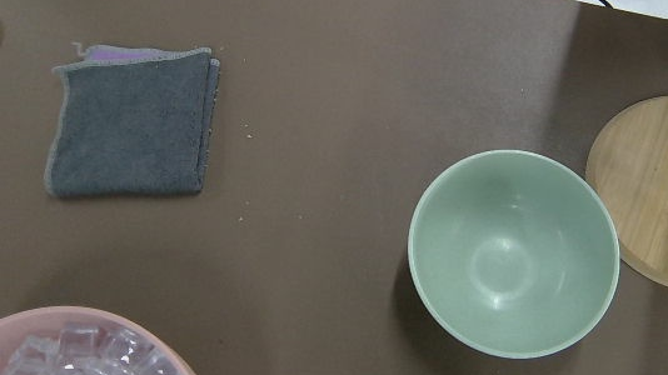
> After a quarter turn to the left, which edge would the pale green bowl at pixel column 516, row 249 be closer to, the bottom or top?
top
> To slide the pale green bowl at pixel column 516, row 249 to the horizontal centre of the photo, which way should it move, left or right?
left
